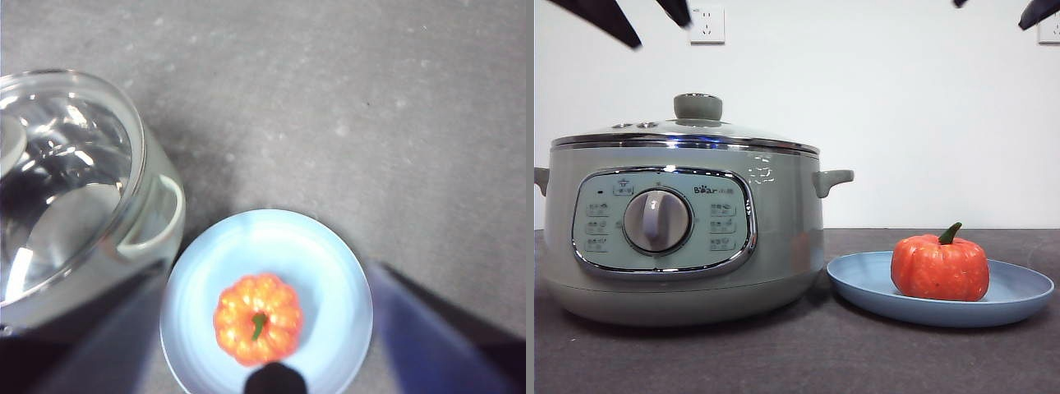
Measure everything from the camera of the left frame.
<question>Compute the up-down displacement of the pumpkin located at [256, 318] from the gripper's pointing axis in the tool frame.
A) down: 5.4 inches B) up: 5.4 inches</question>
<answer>A</answer>
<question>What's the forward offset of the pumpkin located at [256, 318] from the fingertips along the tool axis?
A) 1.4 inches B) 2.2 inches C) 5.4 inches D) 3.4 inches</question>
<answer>C</answer>
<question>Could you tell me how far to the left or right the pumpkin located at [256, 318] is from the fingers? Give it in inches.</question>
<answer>Left: 0.4 inches</answer>
